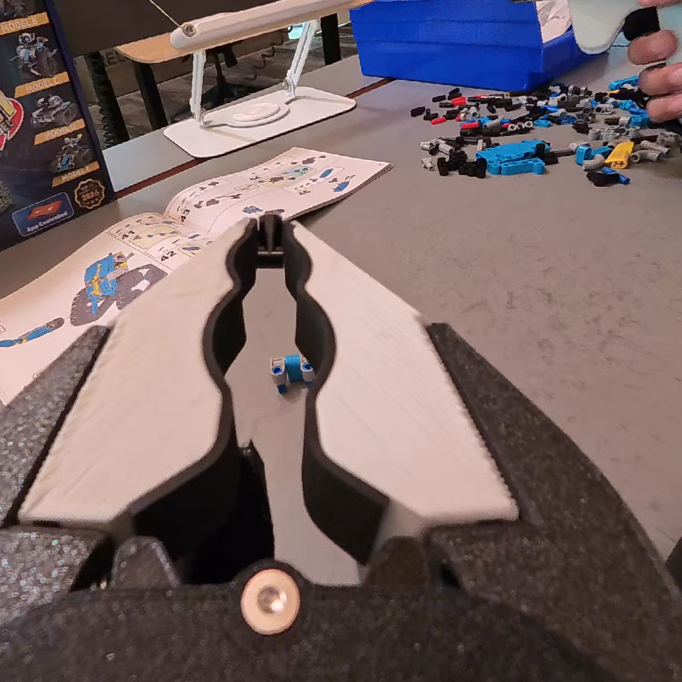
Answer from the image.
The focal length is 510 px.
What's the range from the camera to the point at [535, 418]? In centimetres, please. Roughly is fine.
8
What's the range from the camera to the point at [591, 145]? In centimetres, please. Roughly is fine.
46
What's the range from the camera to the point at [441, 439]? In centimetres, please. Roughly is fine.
8
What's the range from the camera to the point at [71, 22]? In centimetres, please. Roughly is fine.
40
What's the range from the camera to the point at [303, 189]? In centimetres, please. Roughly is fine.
44
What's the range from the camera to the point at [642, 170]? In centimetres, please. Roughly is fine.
41
